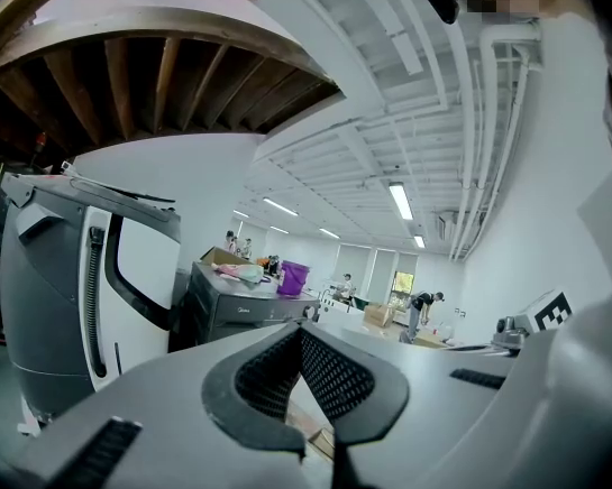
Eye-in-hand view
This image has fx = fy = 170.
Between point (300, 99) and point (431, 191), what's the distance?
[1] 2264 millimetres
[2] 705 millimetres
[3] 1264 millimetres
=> [1]
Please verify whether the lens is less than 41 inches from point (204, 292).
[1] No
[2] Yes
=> [2]
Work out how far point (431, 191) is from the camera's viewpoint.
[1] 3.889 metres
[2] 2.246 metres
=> [2]
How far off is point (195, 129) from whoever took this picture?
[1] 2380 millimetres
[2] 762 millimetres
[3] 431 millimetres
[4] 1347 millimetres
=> [4]
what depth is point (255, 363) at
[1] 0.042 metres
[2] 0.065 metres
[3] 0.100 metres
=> [2]
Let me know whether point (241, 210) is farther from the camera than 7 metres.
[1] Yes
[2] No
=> [2]
